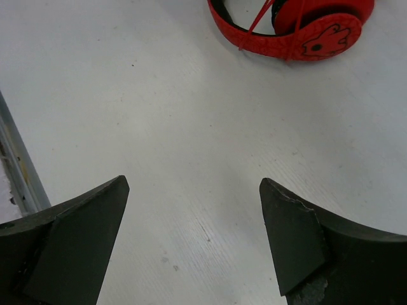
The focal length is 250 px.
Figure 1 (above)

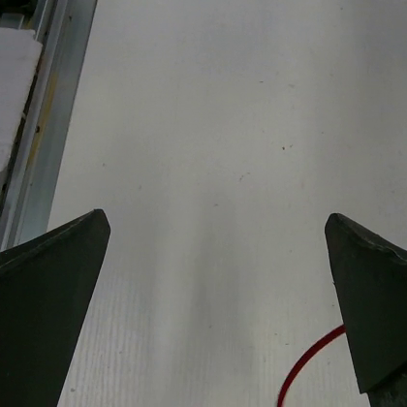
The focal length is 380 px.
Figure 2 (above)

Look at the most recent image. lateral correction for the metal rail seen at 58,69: Left.
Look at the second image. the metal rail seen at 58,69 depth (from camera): 365mm.
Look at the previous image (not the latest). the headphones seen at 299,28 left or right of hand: Right.
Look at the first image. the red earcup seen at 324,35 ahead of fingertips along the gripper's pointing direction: 150mm.
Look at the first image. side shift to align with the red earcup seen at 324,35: Right: 117mm.
